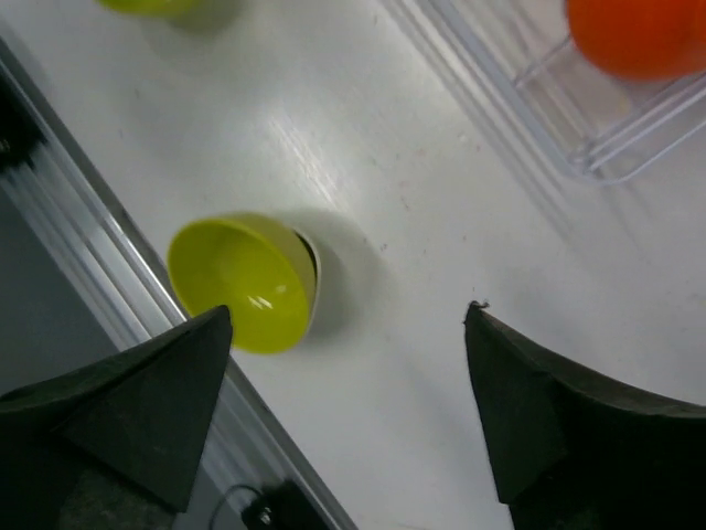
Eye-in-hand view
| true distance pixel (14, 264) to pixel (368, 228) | 393 millimeters |
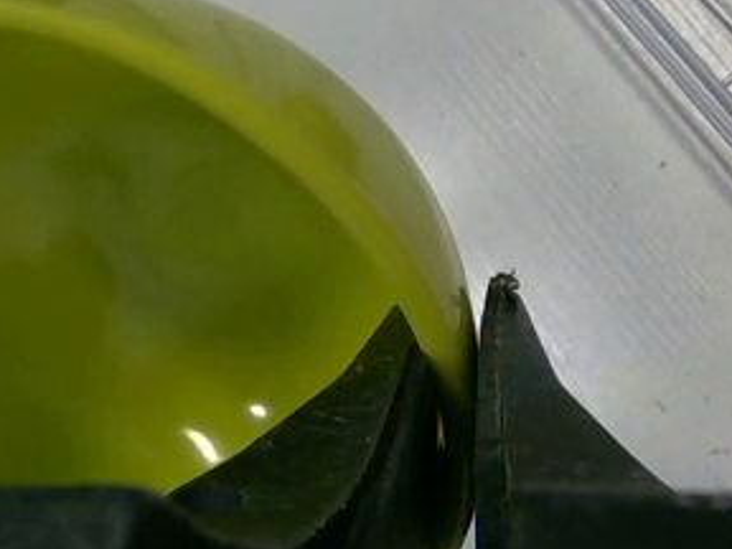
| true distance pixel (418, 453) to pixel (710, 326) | 337 millimeters |
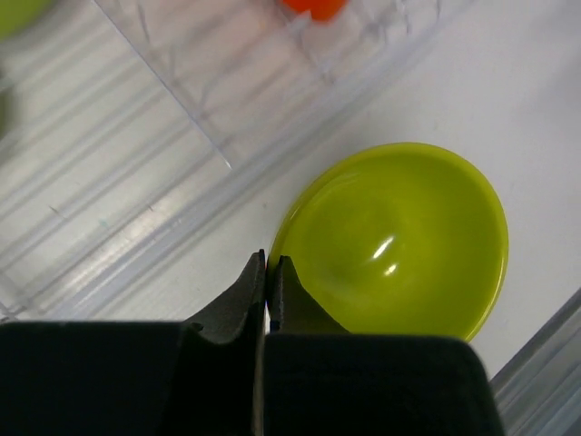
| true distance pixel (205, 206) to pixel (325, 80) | 149 millimeters |
